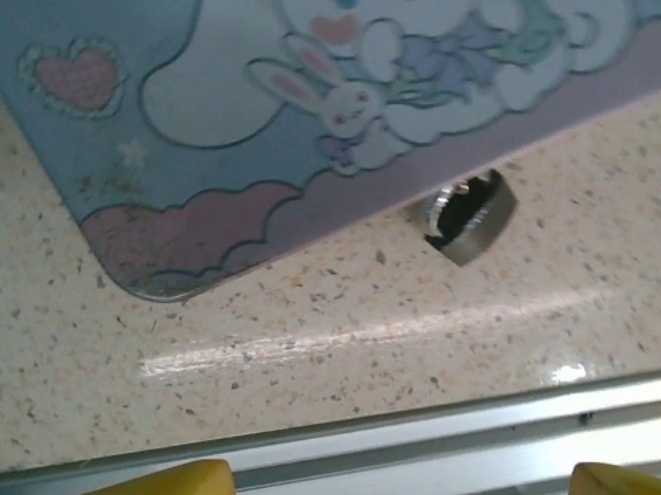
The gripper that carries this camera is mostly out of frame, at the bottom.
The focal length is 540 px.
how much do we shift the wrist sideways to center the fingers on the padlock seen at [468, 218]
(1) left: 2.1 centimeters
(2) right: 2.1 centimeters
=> 2
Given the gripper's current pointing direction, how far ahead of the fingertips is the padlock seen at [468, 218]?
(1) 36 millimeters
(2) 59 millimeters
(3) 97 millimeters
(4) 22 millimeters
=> 3
